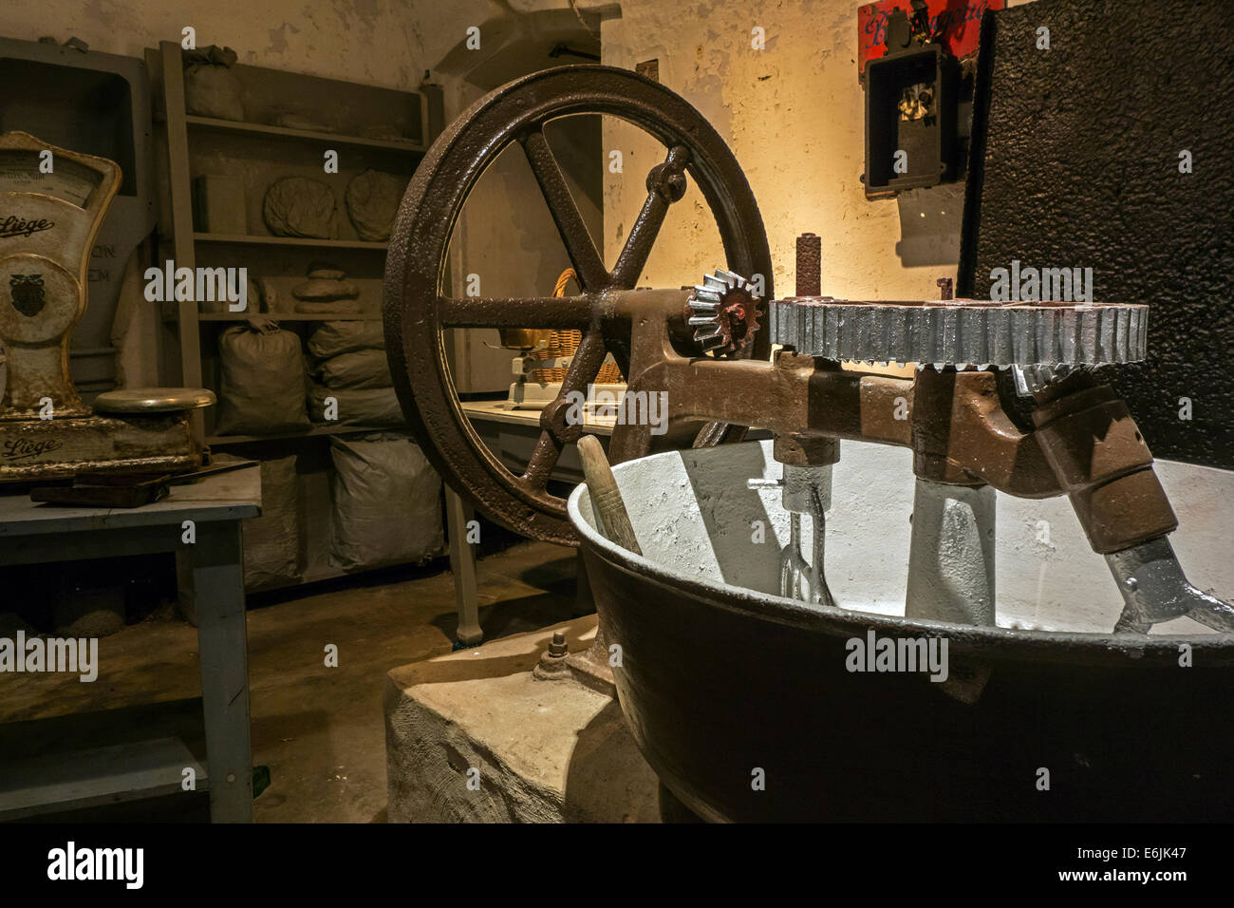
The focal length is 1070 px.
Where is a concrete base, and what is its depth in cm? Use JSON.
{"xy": [511, 742], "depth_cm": 142.7}
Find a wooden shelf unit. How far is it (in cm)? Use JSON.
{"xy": [268, 250], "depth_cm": 442.6}
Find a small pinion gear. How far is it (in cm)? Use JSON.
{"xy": [723, 314], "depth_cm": 143.3}
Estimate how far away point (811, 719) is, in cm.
79.2
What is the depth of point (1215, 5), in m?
1.401
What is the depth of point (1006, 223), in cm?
164.3
